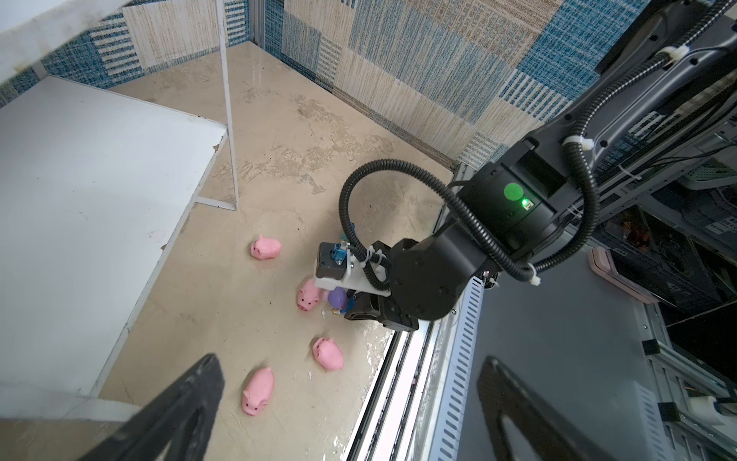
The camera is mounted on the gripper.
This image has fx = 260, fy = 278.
Input: From the camera, how far is the spot at <260, 37> in inches?
Output: Roughly 31.7 inches
Input: From the camera, how far is the spot at <605, 27> in inches?
Output: Roughly 18.7 inches
Input: From the camera, how far is the spot at <443, 281> in inches?
Output: Roughly 8.0 inches
Input: From the camera, how far is the spot at <532, 372> in inches?
Output: Roughly 18.0 inches
